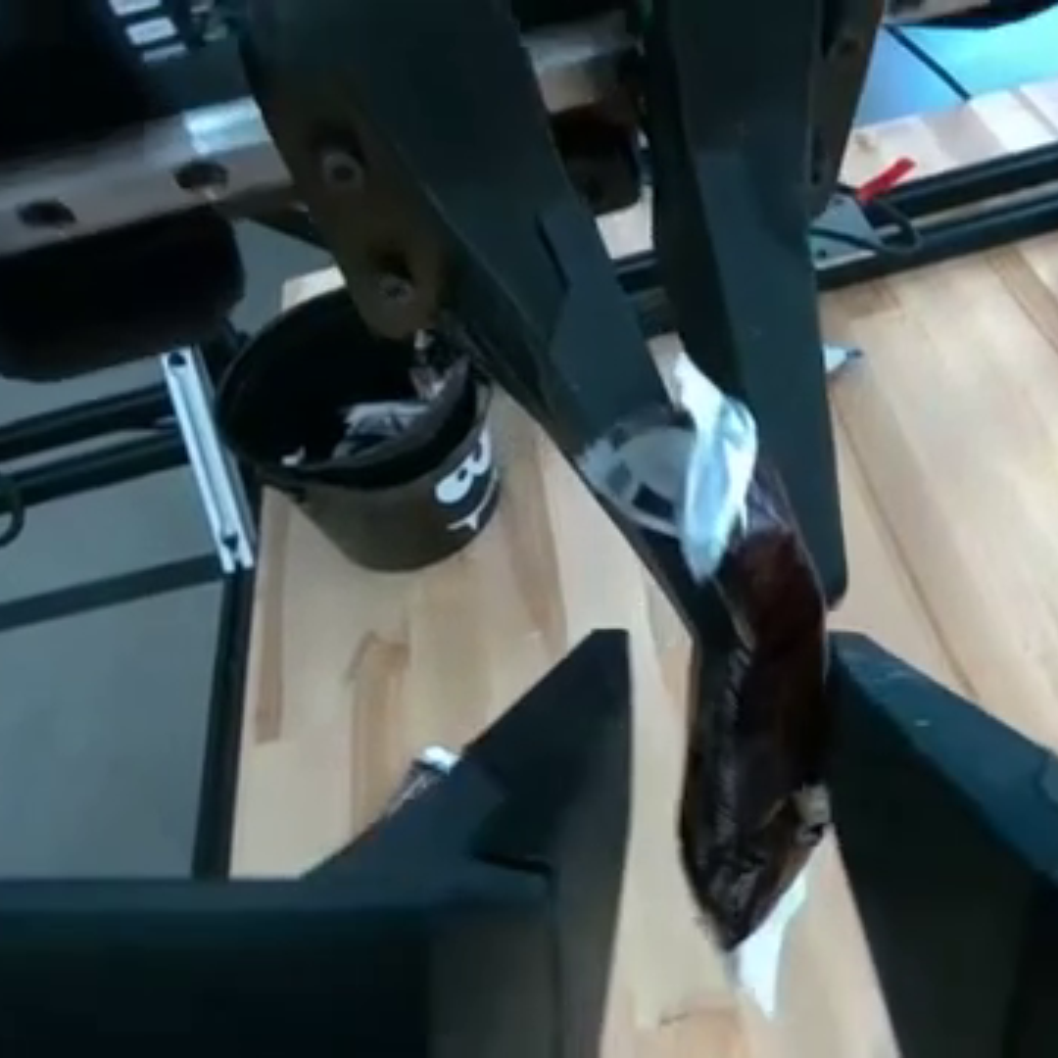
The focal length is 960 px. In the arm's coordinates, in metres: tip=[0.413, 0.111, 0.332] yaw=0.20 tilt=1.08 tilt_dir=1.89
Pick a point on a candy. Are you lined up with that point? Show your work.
Candy: pixel (747, 692)
Spot straight below the gripper: (747, 692)
Gap right in the picture ≈ 0.002 m
Gap up in the picture ≈ -0.007 m
Picture right, in the arm's axes = (cos(yaw), sin(yaw)) = (cos(0.20), sin(0.20)) = (0.980, 0.199)
Picture up, in the arm's axes = (-sin(yaw), cos(yaw)) = (-0.199, 0.980)
Move = gap right × picture right + gap up × picture up = 0.002 × (0.980, 0.199) + (-0.007) × (-0.199, 0.980) = (0.003, -0.006) m
Target = tip + move = (0.413, 0.111) + (0.003, -0.006) = (0.416, 0.105) m
Distance to move = √(0.003² + (-0.006)²) = 0.007 m
Lined up (within 0.02 m)? 0.007 < 0.02, so yes
